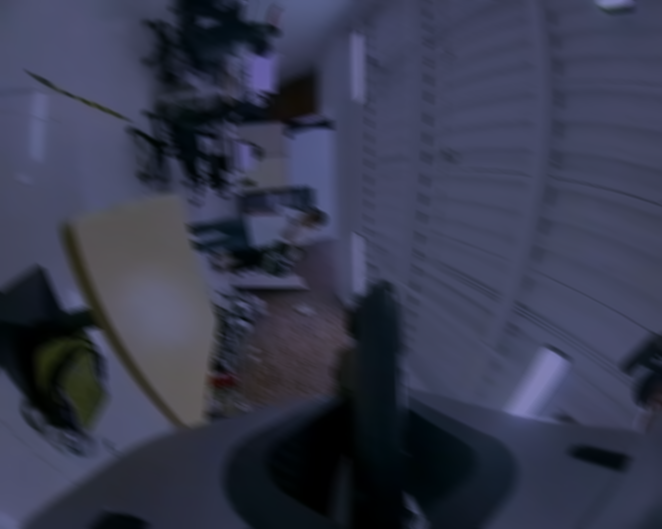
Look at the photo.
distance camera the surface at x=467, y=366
around 212 cm
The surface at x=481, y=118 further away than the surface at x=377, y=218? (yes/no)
no
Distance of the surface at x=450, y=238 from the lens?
around 220 cm
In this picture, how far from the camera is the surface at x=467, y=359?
around 211 cm
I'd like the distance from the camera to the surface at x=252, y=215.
around 251 cm
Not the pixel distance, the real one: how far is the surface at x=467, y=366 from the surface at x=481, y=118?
around 272 cm
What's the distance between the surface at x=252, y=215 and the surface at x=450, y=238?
around 230 cm
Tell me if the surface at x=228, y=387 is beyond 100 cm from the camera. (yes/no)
yes
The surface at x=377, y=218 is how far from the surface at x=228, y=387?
around 344 cm
